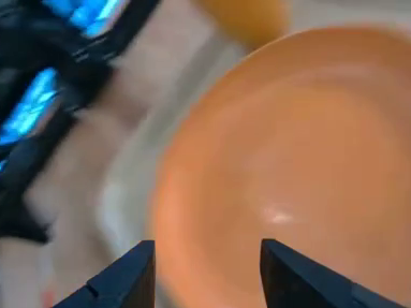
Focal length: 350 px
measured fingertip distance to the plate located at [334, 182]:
18 cm.
